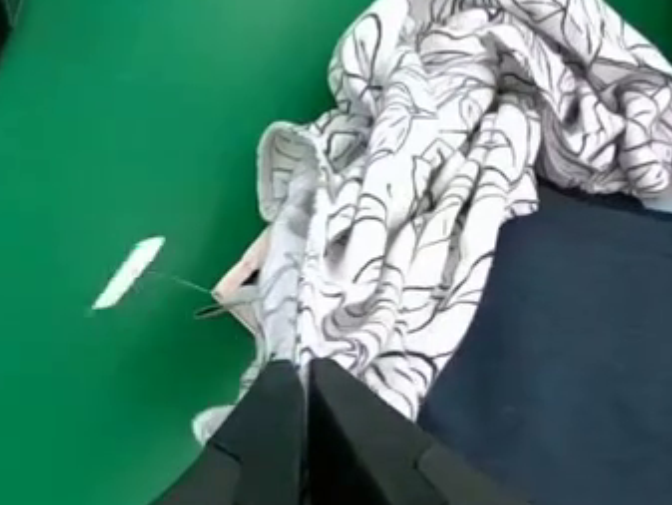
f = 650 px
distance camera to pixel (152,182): 34 cm
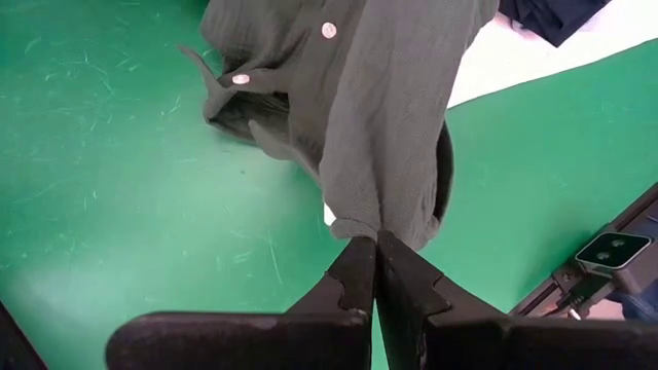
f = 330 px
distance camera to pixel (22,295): 26 cm
